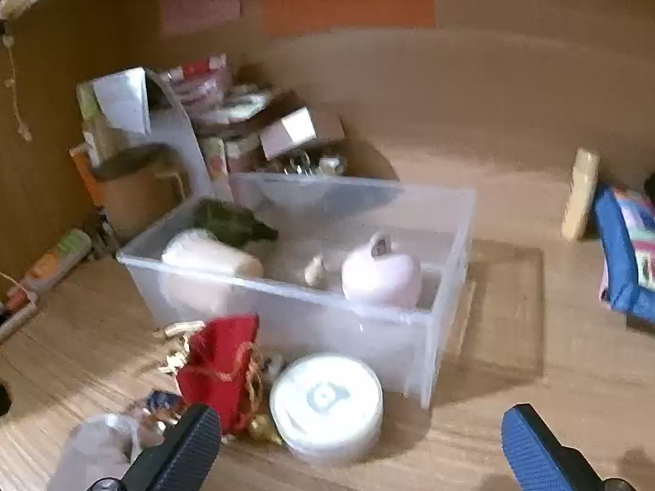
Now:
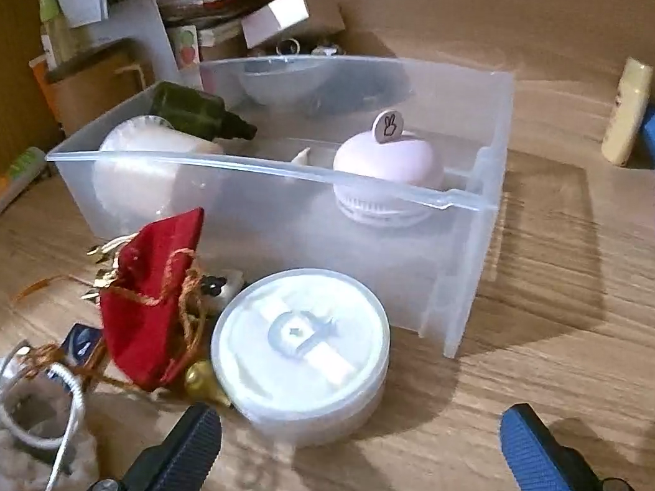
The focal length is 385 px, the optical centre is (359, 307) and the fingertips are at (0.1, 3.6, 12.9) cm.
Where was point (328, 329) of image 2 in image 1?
[344, 393]
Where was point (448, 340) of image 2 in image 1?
[423, 396]
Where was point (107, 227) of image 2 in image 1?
[167, 315]
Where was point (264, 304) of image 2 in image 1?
[301, 378]
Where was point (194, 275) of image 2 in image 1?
[256, 360]
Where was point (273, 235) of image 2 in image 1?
[304, 331]
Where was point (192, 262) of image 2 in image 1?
[253, 352]
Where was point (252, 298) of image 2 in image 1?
[293, 374]
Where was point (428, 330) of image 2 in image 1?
[410, 391]
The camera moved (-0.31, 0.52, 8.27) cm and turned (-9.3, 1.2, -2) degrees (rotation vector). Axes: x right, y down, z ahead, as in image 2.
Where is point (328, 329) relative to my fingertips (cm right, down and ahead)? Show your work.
In image 1: (344, 393)
Lens distortion: small
Corrected for the turn = (344, 393) rotated by (9.3, -1.2, 2) degrees = (334, 329)
Shift in x = 334 - 328 = 6 px, too small to triangulate
Depth by eye ≈ 13.5 cm
Right of the camera = (x - centre x) * depth / focal length = (328 - 359) * 13.5 / 385 = -1.1 cm
Down from the camera = (y - centre y) * depth / focal length = (329 - 307) * 13.5 / 385 = 0.8 cm
From the fingertips = (right, down, depth) - fingertips = (-1.1, 0.8, 13.5) - (0.1, 3.6, 12.9) = (-1.2, -2.8, 0.6) cm
Between the fingers? no
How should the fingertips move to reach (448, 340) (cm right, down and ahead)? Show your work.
In image 1: (423, 396)
Lens distortion: small
Corrected for the turn = (423, 396) rotated by (9.3, -1.2, 2) degrees = (411, 334)
Shift in x = 411 - 448 = -37 px
Pixels from centre = 411 - 359 = 52 px
Depth = (focal length * move right - pixels from centre * move ahead) / shift = (385 * (-0.31) - 52 * 8.27) / (-37) = (-119.35 - 430.04) / (-37) = -549.39 / (-37) = 14.8 cm
Right of the camera = (x - centre x) * depth / focal length = (448 - 359) * 14.8 / 385 = 3.4 cm
Down from the camera = (y - centre y) * depth / focal length = (340 - 307) * 14.8 / 385 = 1.3 cm
From the fingertips = (right, down, depth) - fingertips = (3.4, 1.3, 14.8) - (0.1, 3.6, 12.9) = (3.3, -2.3, 1.9) cm
Between the fingers? no
